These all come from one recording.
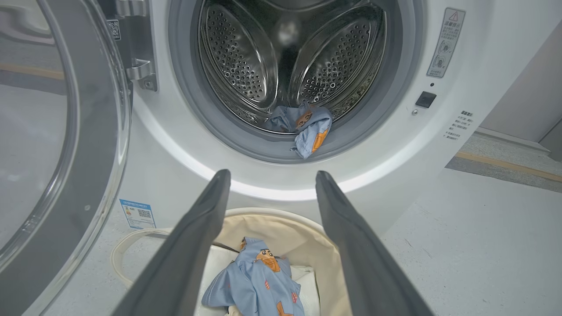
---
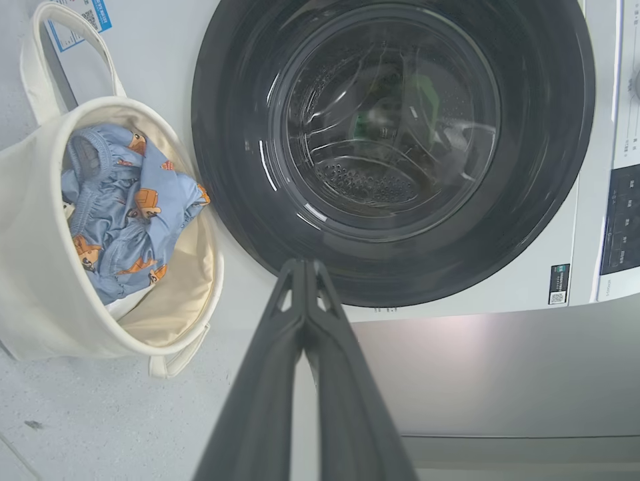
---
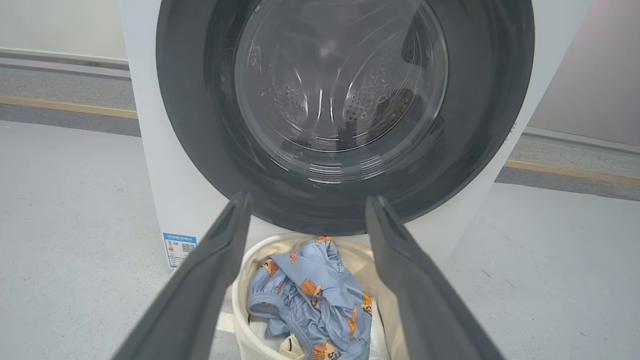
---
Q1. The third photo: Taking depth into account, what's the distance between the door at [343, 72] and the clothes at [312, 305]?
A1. ~14.5 inches

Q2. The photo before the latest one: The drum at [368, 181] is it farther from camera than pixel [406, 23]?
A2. Yes

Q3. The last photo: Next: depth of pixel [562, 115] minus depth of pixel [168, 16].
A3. ~44.8 inches

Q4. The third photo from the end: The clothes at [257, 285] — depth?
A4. ~13.5 inches

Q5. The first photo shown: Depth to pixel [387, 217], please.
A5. ~18.3 inches

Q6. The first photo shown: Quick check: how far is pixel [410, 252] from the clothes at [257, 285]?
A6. ~22.7 inches

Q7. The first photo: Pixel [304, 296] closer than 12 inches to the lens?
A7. No

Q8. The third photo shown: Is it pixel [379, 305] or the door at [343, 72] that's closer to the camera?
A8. The door at [343, 72]

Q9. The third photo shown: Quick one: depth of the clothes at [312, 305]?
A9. ~18.4 inches

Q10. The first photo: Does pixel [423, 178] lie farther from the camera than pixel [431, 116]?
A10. Yes

